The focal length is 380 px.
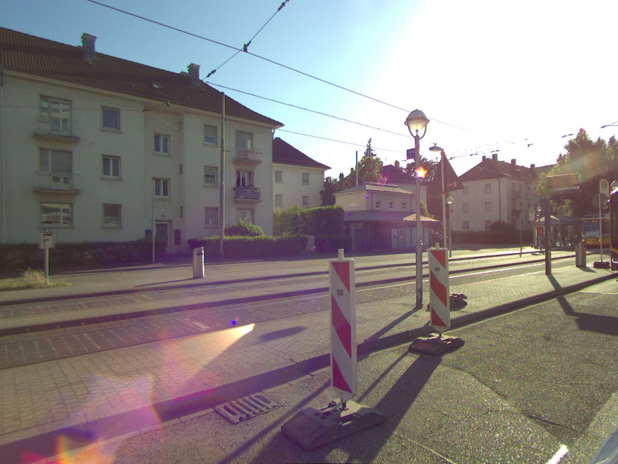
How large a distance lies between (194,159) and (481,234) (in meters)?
40.2

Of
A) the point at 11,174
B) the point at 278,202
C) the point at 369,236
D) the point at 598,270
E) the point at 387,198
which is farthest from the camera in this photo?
the point at 278,202

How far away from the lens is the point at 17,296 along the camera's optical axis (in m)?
10.0

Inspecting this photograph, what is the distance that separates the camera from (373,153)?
7042 cm

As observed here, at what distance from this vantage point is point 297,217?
34.8m

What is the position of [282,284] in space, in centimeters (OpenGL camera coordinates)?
(-84, -161, -1243)

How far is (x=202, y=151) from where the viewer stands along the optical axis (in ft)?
91.2

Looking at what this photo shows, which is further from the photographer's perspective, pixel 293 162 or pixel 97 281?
pixel 293 162

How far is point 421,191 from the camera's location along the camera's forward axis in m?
7.41

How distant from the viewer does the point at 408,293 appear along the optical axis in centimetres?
963

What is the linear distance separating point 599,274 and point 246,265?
1471cm

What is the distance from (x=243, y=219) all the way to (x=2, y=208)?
14.3m

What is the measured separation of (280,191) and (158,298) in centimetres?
3919

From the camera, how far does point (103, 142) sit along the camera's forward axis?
78.7 feet

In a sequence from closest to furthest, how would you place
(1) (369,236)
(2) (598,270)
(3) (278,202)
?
(2) (598,270) < (1) (369,236) < (3) (278,202)

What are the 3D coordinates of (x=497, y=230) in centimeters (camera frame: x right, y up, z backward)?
(2577, 18, -5107)

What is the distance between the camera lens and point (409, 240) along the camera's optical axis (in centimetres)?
3601

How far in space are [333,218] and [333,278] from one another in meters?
19.0

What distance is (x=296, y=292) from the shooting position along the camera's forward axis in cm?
997

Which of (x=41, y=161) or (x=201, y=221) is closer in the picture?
(x=41, y=161)

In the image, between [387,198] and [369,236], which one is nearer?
[369,236]

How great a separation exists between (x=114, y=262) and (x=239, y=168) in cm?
1195

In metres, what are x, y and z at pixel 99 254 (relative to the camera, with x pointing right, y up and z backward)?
(-10.74, -1.10, -20.27)
